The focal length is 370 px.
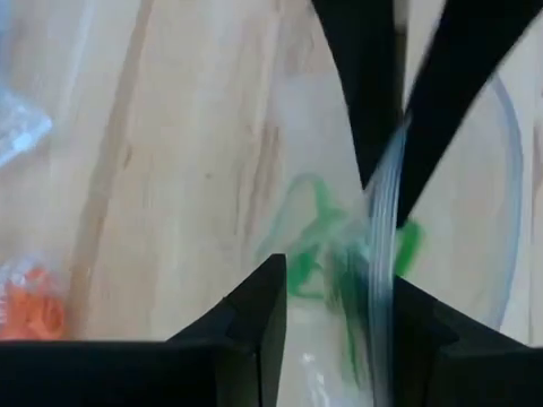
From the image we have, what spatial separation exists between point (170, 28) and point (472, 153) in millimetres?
223

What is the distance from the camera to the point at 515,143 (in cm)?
22.7

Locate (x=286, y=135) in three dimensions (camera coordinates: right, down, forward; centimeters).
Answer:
(1.0, -4.5, 24.1)

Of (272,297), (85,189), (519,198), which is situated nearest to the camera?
(272,297)

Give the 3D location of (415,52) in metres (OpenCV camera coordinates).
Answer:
(0.096, -0.101, 0.244)

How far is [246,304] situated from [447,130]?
5.9 cm

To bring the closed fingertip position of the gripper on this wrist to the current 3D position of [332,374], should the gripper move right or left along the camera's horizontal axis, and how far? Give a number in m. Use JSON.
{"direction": "right", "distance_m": 0.025}

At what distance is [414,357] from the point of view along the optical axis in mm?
61

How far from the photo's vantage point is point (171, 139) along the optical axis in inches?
9.73

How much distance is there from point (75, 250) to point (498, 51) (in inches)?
9.73

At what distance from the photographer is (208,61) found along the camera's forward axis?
256mm

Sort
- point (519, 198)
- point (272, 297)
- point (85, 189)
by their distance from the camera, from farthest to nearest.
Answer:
point (85, 189), point (519, 198), point (272, 297)

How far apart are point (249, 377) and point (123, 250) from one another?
7.65 inches

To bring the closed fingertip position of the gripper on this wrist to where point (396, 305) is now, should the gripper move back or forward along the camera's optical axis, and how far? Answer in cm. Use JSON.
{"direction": "back", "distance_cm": 3.6}

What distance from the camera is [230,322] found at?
0.063 m

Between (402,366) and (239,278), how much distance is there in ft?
0.547

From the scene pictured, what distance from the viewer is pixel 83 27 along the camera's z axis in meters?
0.270

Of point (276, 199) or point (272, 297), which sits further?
point (276, 199)

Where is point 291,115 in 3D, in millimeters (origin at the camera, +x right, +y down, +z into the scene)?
(13, -58, 243)

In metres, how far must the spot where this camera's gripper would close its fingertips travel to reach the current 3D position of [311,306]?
0.117

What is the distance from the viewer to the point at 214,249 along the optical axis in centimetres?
23.0

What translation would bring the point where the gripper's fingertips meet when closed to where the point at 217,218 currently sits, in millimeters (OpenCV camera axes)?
(-45, -10, 124)

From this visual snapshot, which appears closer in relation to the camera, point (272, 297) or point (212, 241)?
point (272, 297)

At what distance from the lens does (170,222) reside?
0.774 ft

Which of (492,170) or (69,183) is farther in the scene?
(69,183)

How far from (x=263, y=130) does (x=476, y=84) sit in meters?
0.175

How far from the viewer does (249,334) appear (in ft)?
0.209
